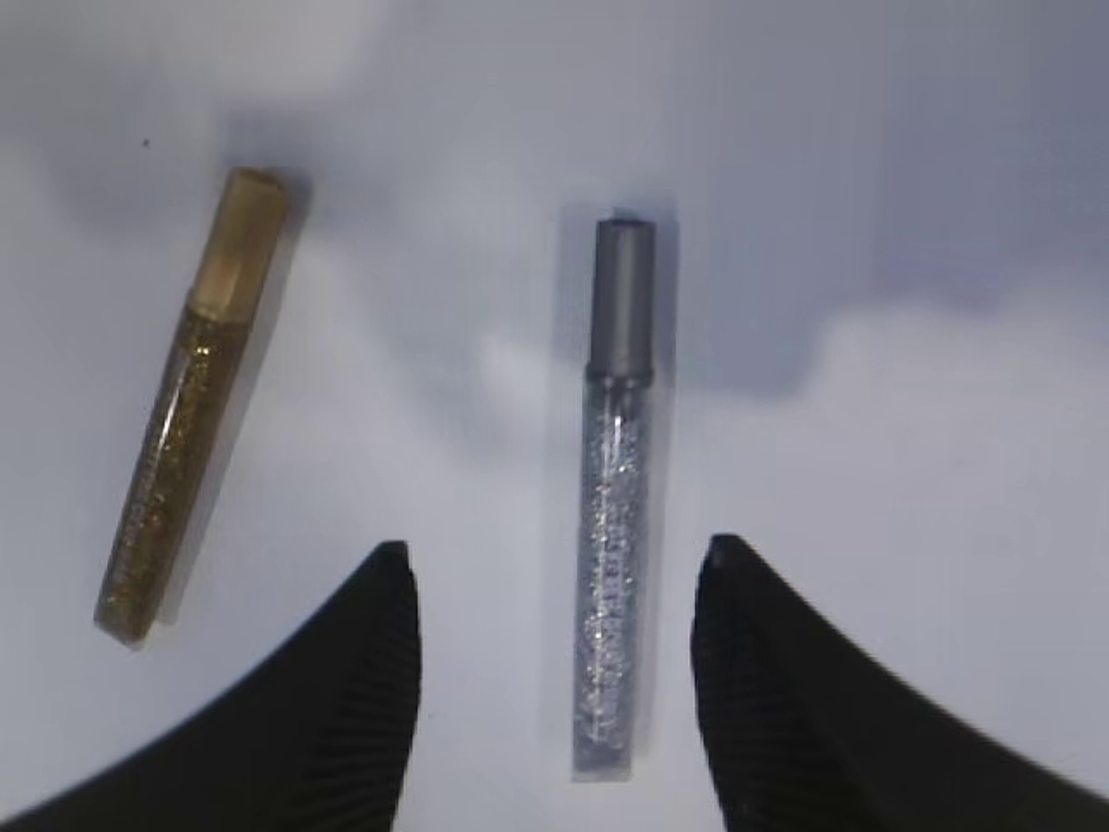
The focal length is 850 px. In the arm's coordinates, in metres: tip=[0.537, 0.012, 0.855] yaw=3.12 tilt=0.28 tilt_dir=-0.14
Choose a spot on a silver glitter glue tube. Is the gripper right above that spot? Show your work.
Silver glitter glue tube: at (612, 503)
Spot straight below the gripper: (616, 412)
Gap right in the picture: about 0.000 m
Gap up in the picture: about -0.019 m
Picture right, in the arm's axes = (cos(yaw), sin(yaw)) = (cos(3.12), sin(3.12)) = (-1.000, 0.022)
Picture up, in the arm's axes = (-sin(yaw), cos(yaw)) = (-0.022, -1.000)
Move = gap right * picture right + gap up * picture up = 0.000 * (-1.000, 0.022) + (-0.019) * (-0.022, -1.000) = (0.000, 0.019) m
Target = tip + move = (0.537, 0.012) + (0.000, 0.019) = (0.537, 0.031) m
Distance to move = sqrt(0.000^2 + 0.019^2) = 0.019 m
Lined up (within 0.02 m)? 0.019 < 0.02, so yes
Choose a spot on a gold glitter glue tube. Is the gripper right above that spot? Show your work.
Gold glitter glue tube: at (181, 442)
Spot straight below the gripper: (616, 412)
Gap right in the picture: about -0.102 m
Gap up in the picture: about -0.019 m
Picture right, in the arm's axes = (cos(yaw), sin(yaw)) = (cos(3.12), sin(3.12)) = (-1.000, 0.022)
Picture up, in the arm's axes = (-sin(yaw), cos(yaw)) = (-0.022, -1.000)
Move = gap right * picture right + gap up * picture up = -0.102 * (-1.000, 0.022) + (-0.019) * (-0.022, -1.000) = (0.102, 0.017) m
Target = tip + move = (0.537, 0.012) + (0.102, 0.017) = (0.639, 0.029) m
Distance to move = sqrt(0.102^2 + 0.017^2) = 0.103 m
Lined up (within 0.02 m)? 0.103 >= 0.02, so no
